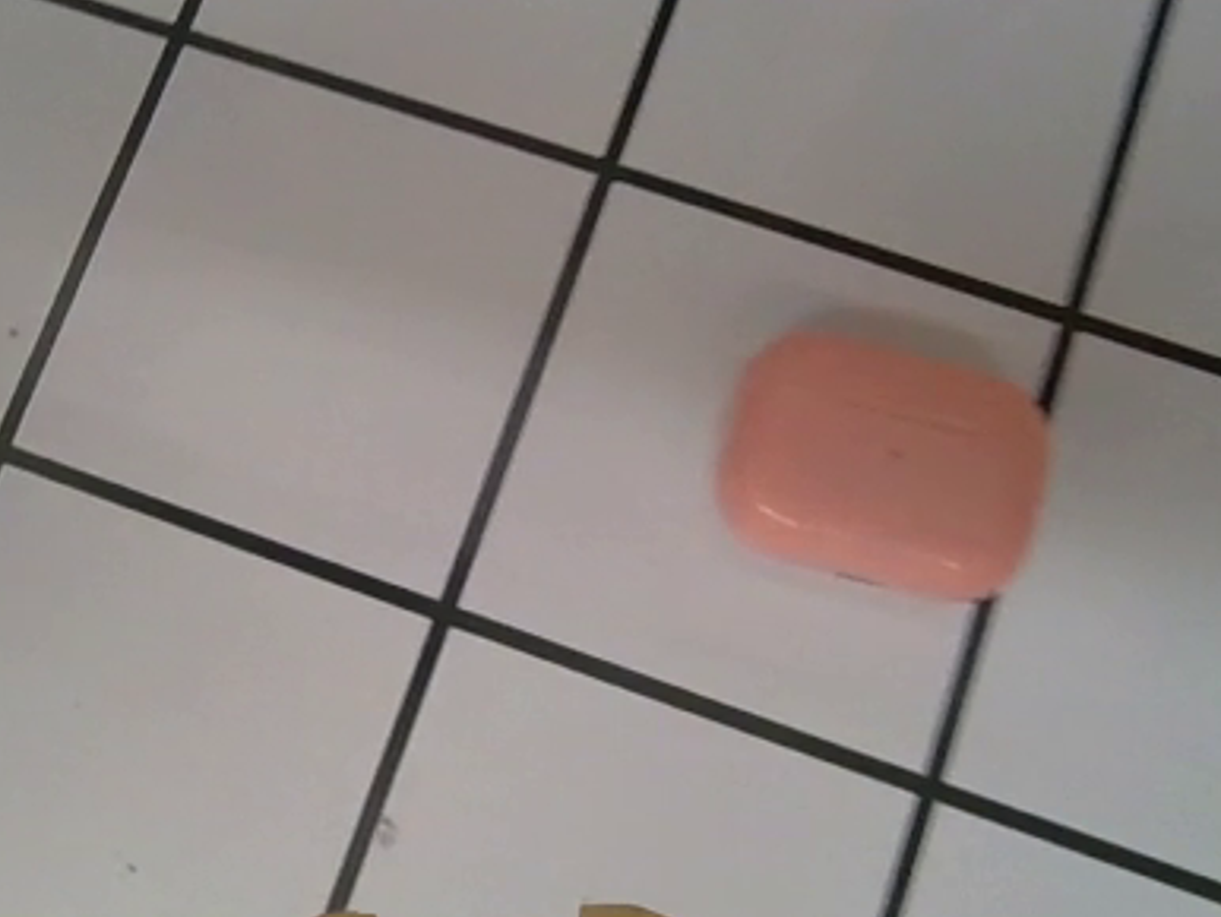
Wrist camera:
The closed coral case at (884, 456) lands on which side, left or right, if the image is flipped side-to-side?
left
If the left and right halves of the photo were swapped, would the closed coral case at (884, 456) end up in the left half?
yes
